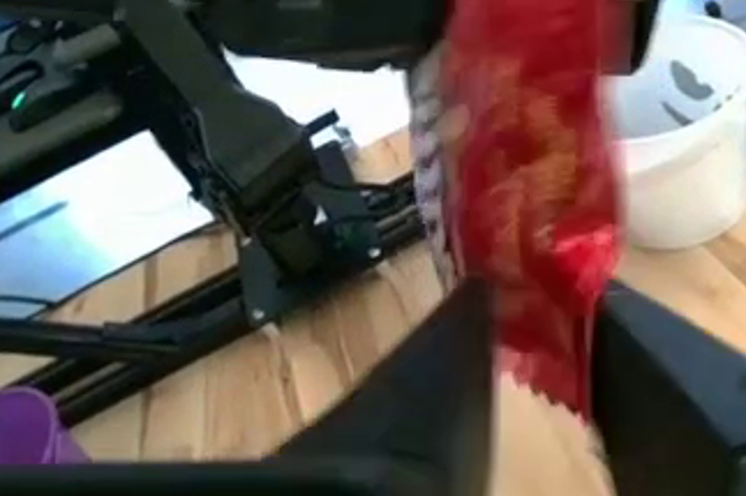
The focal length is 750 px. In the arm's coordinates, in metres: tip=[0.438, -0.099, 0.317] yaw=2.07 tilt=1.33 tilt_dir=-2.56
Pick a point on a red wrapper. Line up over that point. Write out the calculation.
Red wrapper: pixel (513, 153)
Spot straight below the gripper: (551, 306)
Offset right in the image: about 0.001 m
Offset up in the image: about 0.008 m
Image right, in the arm's axes = (cos(yaw), sin(yaw)) = (cos(2.07), sin(2.07)) = (-0.479, 0.878)
Image up, in the arm's axes = (-sin(yaw), cos(yaw)) = (-0.878, -0.479)
Move = offset right * image right + offset up * image up = 0.001 * (-0.479, 0.878) + 0.008 * (-0.878, -0.479) = (-0.008, -0.003) m
New position = tip + move = (0.438, -0.099) + (-0.008, -0.003) = (0.430, -0.102) m
Length of the move = sqrt((-0.008)^2 + (-0.003)^2) = 0.009 m
Lined up already (within 0.02 m)? 0.009 < 0.02, so yes
